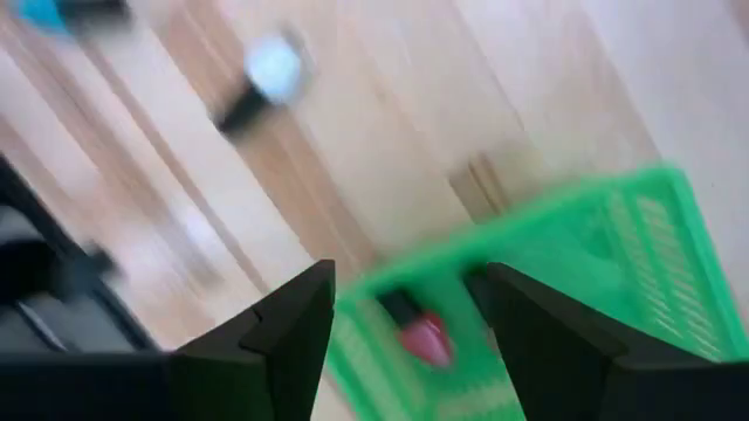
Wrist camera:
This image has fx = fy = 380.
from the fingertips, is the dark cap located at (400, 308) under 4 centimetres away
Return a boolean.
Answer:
false
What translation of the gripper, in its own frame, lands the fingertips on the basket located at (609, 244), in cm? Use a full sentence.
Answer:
You'd move 10.6 centimetres to the right, 2.6 centimetres down and 7.5 centimetres forward.
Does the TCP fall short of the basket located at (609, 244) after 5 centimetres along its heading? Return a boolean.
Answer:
true
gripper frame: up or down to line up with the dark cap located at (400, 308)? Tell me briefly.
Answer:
Go down.
